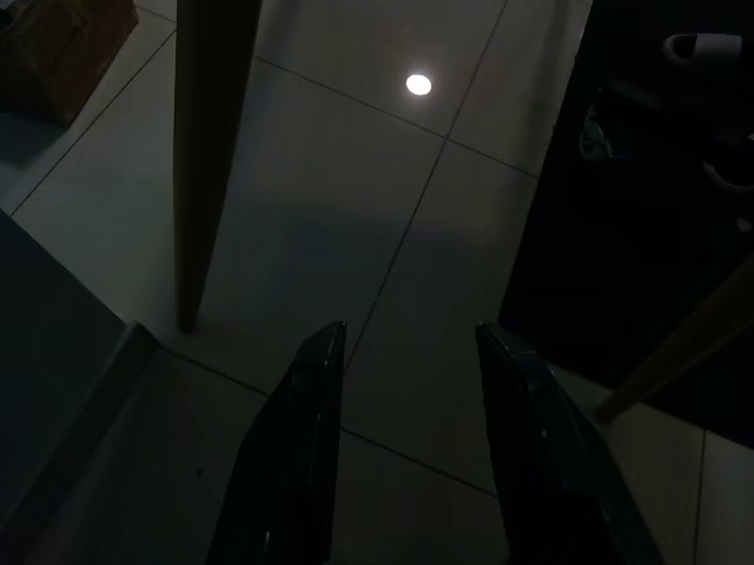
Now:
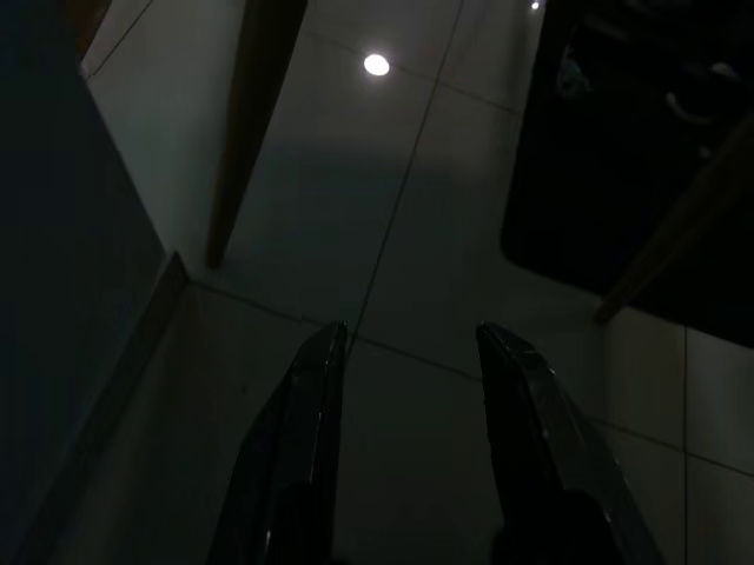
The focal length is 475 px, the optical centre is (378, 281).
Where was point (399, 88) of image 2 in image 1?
[406, 144]
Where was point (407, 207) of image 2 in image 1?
[399, 277]
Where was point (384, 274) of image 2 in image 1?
[366, 351]
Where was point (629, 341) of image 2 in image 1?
[636, 445]
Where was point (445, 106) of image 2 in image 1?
[454, 166]
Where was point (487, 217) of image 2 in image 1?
[486, 291]
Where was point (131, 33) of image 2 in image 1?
[135, 80]
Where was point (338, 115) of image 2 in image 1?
[337, 172]
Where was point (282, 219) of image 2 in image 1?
[264, 283]
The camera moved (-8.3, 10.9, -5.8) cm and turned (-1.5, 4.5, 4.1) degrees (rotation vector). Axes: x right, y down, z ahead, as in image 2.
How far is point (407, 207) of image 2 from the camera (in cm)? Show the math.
Match in image 1: (399, 277)
Lens distortion: small
Corrected for the turn = (399, 277) rotated by (1.5, -4.5, -4.1) degrees = (361, 264)
Shift in y = 264 − 207 = 57 px
Pixels from centre = 264 − 281 = -17 px
Depth = (focal length × move down − pixels from centre × move ahead) / shift = (475 × 10.9 − (-17) × (-5.8)) / 57 = (5177.5 − 98.6) / 57 = 5078.9 / 57 = 89.1 cm
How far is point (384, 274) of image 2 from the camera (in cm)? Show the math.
Match in image 1: (366, 351)
Lens distortion: small
Corrected for the turn = (366, 351) rotated by (1.5, -4.5, -4.1) degrees = (333, 341)
Shift in y = 341 − 274 = 67 px
Pixels from centre = 341 − 281 = 60 px
Depth = (focal length × move down − pixels from centre × move ahead) / shift = (475 × 10.9 − 60 × (-5.8)) / 67 = (5177.5 − (-348)) / 67 = 5525.5 / 67 = 82.5 cm
